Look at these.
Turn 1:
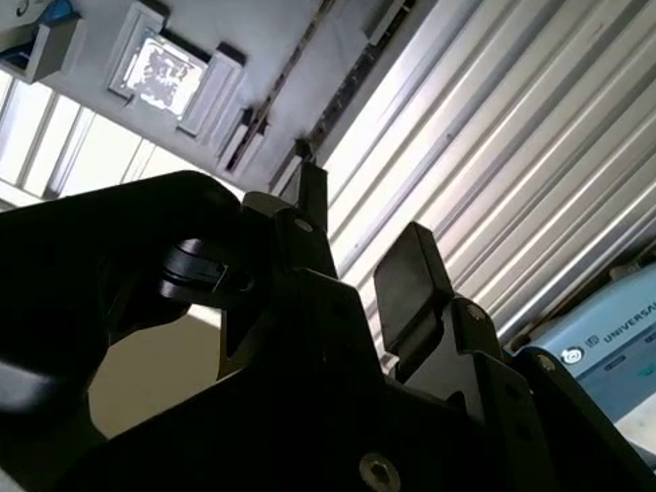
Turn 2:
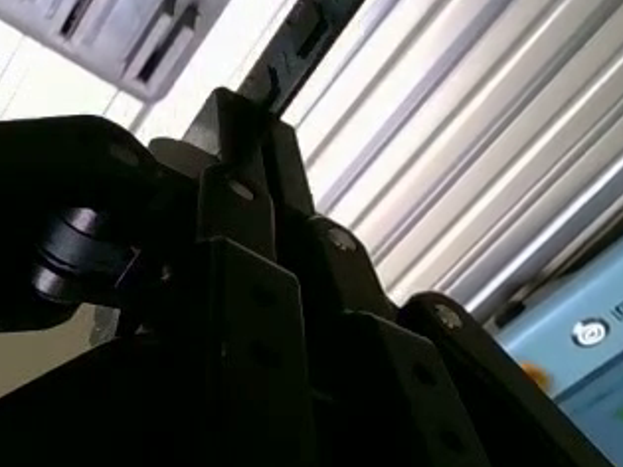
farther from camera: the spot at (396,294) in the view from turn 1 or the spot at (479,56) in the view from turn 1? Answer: spot at (479,56) in the view from turn 1
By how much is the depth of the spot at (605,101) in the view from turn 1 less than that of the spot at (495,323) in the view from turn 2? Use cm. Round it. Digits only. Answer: 9
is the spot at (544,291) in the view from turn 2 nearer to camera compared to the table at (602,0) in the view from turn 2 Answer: no
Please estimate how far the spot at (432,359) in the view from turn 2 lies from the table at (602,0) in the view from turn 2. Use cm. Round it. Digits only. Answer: 29
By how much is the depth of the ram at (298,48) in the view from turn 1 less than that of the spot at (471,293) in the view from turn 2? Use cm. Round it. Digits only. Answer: 12
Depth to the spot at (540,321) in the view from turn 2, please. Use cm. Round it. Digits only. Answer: 39
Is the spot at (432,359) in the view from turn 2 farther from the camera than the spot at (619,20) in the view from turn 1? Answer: no
